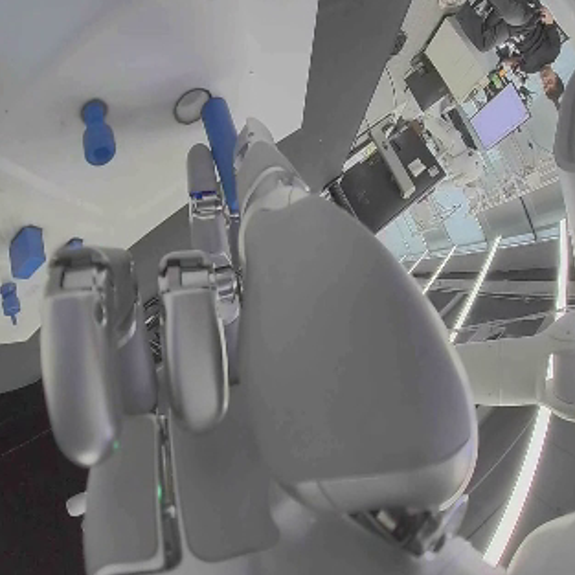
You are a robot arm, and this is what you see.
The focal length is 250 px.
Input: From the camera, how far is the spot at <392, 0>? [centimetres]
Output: I'd estimate 11.8 centimetres.
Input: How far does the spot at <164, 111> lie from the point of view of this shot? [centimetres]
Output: The depth is 10.3 centimetres.
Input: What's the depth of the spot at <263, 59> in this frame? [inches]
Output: Around 4.5 inches.
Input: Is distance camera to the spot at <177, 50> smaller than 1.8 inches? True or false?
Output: False
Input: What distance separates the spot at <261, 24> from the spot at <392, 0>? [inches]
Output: It comes to 4.5 inches.
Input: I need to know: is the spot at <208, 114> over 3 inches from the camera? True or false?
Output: True
